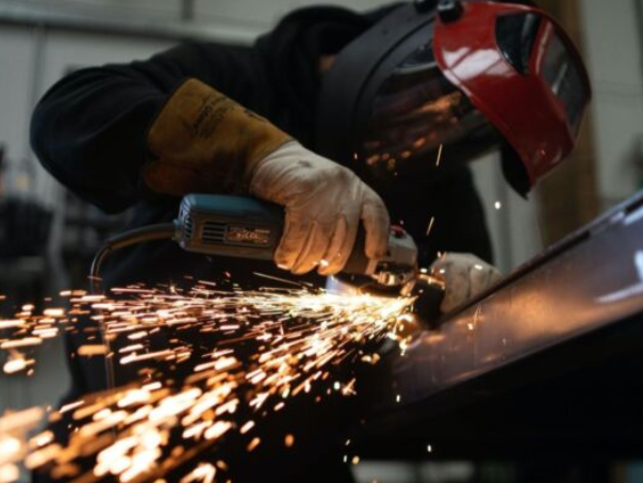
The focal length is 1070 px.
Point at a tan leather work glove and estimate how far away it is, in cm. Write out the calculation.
Position in the image: (264, 173)
Endpoints: (158, 115), (385, 247)
Size in pixels = sqrt((385 - 158)^2 + (247 - 115)^2) = 263 px
Actual size ≈ 29.8 cm
Depth = focal length * actual size / size in pixels = 1070 * 29.8 / 263 = 121.2 cm
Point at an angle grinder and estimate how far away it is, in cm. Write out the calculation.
Position in the image: (263, 239)
Endpoints: (110, 239), (442, 280)
Size in pixels = sqrt((442 - 110)^2 + (280 - 239)^2) = 335 px
Actual size ≈ 37.2 cm
Depth = focal length * actual size / size in pixels = 1070 * 37.2 / 335 = 118.8 cm
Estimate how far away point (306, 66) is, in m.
1.46
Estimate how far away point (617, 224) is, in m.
0.87
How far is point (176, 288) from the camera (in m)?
1.36
